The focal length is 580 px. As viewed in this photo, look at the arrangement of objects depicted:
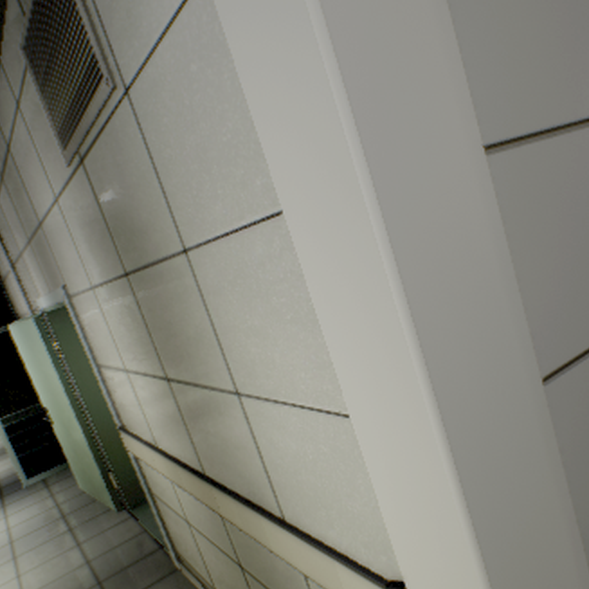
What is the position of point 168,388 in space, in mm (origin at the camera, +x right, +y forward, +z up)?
(-556, 2691, -437)

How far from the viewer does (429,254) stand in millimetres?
1008

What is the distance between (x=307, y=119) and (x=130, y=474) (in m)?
5.38

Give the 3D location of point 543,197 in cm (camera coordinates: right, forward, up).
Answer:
(54, 120, 21)

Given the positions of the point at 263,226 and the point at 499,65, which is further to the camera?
the point at 263,226

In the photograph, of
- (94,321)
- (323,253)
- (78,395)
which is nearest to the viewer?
(323,253)

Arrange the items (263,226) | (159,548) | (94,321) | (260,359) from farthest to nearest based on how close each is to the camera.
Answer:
(159,548), (94,321), (260,359), (263,226)

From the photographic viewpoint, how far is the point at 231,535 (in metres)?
2.68

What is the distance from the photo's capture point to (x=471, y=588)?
1.06 metres

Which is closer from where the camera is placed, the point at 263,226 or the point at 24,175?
the point at 263,226

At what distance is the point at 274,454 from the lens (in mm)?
1826

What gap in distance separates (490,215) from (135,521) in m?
5.26

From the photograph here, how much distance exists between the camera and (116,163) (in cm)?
217

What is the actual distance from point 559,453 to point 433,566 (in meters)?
0.36

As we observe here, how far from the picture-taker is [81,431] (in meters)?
5.69

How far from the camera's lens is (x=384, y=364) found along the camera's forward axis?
107cm

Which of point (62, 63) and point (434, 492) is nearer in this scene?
point (434, 492)

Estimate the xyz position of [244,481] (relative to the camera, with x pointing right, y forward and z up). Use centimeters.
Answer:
(-18, 221, -73)

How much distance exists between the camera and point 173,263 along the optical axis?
202 cm

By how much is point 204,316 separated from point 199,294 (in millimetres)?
77

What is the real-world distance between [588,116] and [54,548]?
5.79 m

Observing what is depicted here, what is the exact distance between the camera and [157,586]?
4.12m

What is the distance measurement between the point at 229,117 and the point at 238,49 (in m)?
0.20
